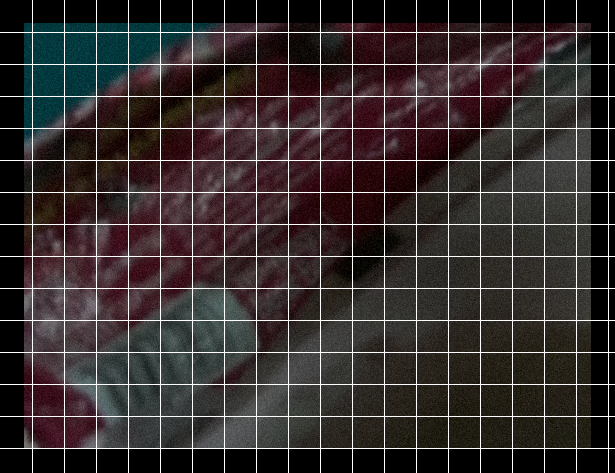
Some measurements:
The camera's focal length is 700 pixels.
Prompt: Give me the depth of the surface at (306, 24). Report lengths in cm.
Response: roughly 8.3 centimeters

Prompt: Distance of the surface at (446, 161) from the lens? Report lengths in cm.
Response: roughly 8.6 centimeters

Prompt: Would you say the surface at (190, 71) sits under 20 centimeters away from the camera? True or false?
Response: true

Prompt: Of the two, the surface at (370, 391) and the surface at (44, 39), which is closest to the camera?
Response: the surface at (370, 391)

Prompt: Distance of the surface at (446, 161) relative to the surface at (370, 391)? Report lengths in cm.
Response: roughly 4.0 centimeters

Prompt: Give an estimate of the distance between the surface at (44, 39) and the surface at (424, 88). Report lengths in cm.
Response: roughly 9.2 centimeters

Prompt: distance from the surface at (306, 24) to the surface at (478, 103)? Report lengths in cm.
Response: roughly 2.2 centimeters

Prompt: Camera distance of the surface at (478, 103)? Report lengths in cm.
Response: roughly 8.2 centimeters

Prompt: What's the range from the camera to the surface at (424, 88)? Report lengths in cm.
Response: roughly 8.3 centimeters

